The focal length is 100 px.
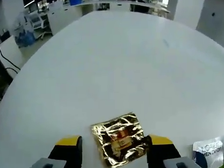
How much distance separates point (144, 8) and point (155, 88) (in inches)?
122.73

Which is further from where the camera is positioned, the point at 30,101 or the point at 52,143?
the point at 30,101

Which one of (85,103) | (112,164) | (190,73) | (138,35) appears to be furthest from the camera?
(138,35)

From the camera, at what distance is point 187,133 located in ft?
0.361

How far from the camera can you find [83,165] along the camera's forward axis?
91 millimetres

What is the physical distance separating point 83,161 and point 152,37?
1.216ft

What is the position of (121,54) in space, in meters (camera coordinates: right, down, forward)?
(0.023, -0.067, 0.228)

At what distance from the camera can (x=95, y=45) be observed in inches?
10.32

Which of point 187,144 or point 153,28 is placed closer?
point 187,144

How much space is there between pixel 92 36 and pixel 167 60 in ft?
0.764

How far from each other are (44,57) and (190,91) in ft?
1.223

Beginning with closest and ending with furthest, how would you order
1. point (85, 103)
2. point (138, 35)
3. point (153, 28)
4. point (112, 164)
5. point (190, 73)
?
point (112, 164) → point (85, 103) → point (190, 73) → point (138, 35) → point (153, 28)

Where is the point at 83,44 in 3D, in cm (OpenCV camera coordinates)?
(-7.9, -11.3, 26.8)

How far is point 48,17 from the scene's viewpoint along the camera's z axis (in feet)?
5.778

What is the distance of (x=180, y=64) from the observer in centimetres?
21.6

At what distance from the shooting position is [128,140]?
0.369 ft

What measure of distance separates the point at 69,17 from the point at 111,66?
2.415 metres

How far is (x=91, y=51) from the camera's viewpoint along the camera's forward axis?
0.789ft

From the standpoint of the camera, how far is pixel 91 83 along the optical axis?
0.568 feet

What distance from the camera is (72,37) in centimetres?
31.0

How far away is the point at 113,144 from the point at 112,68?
13.6cm

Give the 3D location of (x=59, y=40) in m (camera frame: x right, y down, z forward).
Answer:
(-0.183, -0.158, 0.307)

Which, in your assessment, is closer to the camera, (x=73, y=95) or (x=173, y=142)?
(x=173, y=142)
